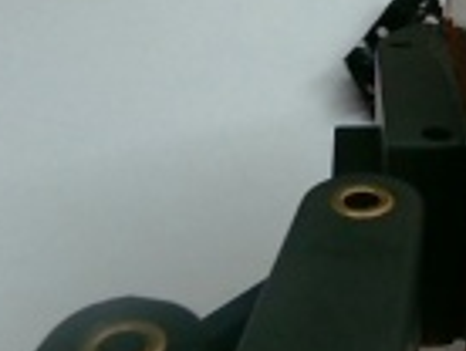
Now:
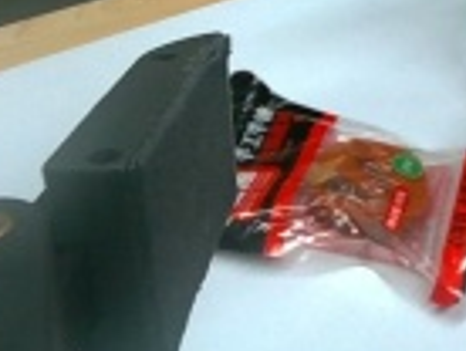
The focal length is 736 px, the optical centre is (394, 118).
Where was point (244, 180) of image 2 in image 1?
hidden
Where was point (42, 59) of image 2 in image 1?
out of view
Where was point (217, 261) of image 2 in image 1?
hidden
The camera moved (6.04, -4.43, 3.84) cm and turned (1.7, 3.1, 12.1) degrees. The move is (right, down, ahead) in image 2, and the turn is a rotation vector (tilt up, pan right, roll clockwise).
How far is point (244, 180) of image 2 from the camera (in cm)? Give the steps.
Match in image 1: hidden, so can't triangulate
Depth by eye ~ 36.7 cm
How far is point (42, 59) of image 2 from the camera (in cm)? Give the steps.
Match in image 1: out of view, so can't triangulate
Depth by eye ~ 43.7 cm
